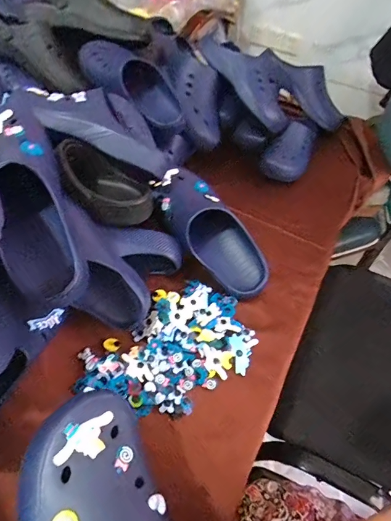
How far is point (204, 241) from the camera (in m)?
0.587
